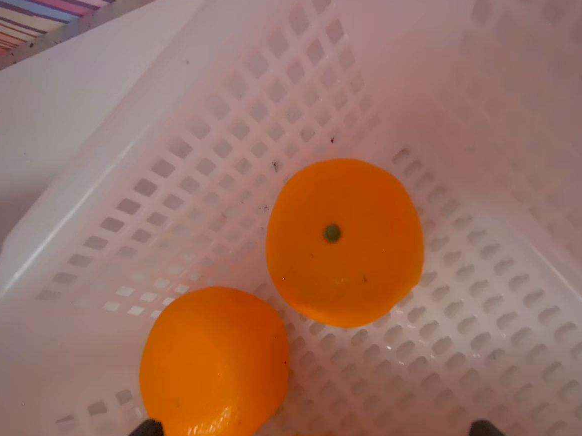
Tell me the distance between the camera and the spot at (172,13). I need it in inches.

11.3 in

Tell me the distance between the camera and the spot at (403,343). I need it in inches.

6.7 in

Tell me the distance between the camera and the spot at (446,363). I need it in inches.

6.4 in

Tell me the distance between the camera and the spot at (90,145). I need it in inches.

5.4 in

